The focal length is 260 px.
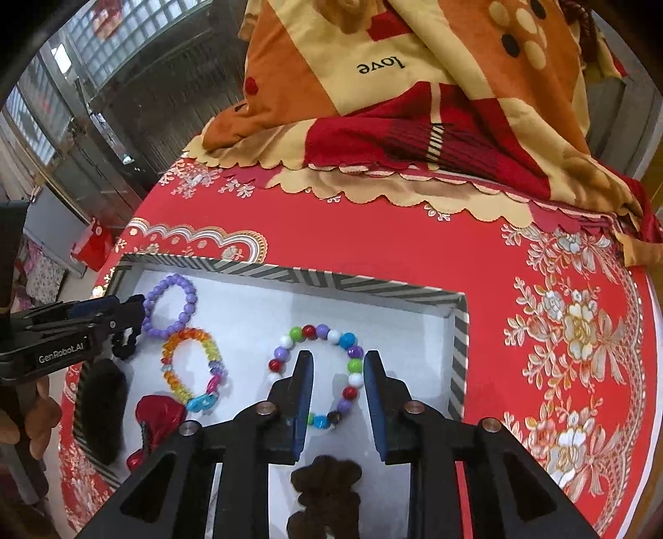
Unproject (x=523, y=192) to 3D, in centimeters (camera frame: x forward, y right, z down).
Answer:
(20.0, 20.1, -10.8)

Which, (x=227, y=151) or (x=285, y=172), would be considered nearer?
(x=285, y=172)

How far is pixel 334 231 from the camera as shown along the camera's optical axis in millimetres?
217

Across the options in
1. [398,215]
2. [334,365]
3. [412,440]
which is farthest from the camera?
[398,215]

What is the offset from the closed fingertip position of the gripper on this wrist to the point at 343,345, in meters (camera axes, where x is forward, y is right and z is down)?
(0.036, 0.005, -0.003)

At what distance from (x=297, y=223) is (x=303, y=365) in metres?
0.16

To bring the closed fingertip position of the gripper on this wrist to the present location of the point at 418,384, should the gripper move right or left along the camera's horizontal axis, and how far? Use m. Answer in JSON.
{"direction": "right", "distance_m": 0.053}

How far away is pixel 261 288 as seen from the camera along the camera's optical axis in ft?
0.65

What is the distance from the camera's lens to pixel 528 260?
17.6 centimetres

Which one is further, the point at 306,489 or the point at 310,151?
the point at 310,151

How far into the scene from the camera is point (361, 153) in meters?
0.24

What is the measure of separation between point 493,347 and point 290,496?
6.92 inches

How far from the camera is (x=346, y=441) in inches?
5.62

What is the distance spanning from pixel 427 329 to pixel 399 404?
95mm

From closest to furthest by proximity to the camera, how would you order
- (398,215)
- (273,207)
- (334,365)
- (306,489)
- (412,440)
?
1. (412,440)
2. (306,489)
3. (334,365)
4. (398,215)
5. (273,207)

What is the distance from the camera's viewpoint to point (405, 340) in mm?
164

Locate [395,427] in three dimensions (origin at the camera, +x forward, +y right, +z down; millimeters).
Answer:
(69, 19, 41)

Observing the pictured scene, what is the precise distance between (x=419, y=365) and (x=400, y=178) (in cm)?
17.5

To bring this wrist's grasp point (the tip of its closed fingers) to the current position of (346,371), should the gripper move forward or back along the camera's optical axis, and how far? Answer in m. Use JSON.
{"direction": "forward", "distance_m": 0.033}

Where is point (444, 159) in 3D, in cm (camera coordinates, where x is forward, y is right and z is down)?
(21.4, 11.1, -13.6)

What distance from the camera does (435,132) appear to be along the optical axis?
0.22 m

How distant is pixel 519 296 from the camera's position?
166mm

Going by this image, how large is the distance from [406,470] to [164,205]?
409mm

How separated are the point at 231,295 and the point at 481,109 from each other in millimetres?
322

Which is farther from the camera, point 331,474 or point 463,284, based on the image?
point 463,284

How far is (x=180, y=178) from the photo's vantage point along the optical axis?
12.34 inches

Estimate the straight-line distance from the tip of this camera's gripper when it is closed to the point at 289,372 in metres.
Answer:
0.05
